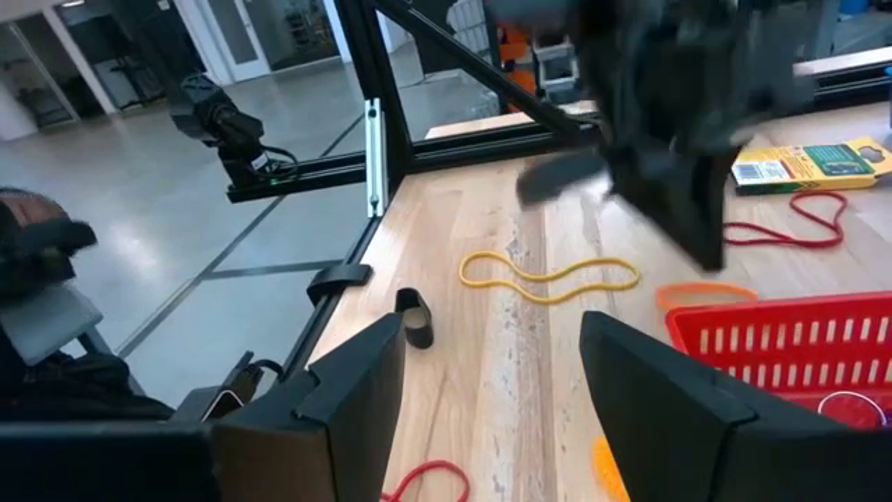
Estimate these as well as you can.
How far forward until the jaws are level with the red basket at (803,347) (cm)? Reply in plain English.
The along-axis distance from the fingertips to the red basket works out to 9.9 cm.

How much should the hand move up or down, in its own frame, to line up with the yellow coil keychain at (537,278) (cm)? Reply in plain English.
In the gripper's frame, the vertical correction needed to align with the yellow coil keychain at (537,278) is 9.3 cm down.

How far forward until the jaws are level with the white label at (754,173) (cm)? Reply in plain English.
The along-axis distance from the fingertips to the white label at (754,173) works out to 30.8 cm.

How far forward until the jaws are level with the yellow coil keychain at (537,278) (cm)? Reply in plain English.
The along-axis distance from the fingertips to the yellow coil keychain at (537,278) works out to 24.2 cm.

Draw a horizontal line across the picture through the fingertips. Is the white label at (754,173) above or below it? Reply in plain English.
The white label at (754,173) appears above the fingertips in the picture.

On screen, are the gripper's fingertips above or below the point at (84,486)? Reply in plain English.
In the image, the gripper's fingertips are above the point at (84,486).

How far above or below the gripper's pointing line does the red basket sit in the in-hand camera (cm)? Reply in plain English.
The up/down move of the end effector in its own frame that lines it up with the red basket is 6.8 cm down.

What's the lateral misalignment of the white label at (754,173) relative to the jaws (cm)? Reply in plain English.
The horizontal offset in the image from the tool tip to the white label at (754,173) is 26.5 cm right.

